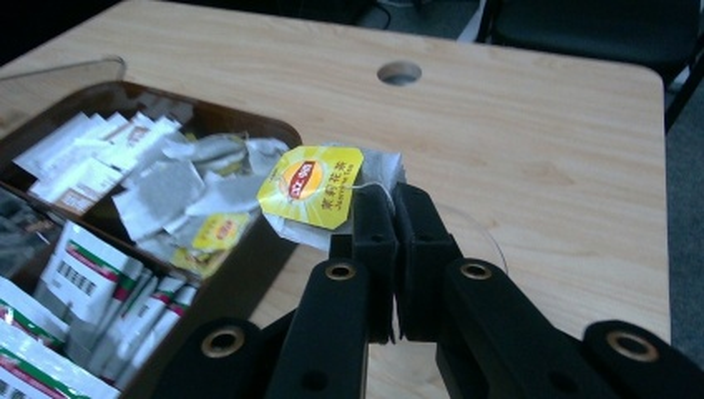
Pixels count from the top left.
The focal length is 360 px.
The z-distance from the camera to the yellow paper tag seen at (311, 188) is 13.1cm.
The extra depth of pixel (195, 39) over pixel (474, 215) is 24.0cm.
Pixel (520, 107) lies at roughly 34.6cm from the camera.
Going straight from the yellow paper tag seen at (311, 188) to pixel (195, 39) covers 49.2cm.
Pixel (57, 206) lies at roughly 26.7cm from the camera.
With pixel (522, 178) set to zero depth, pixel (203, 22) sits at 25.6cm.
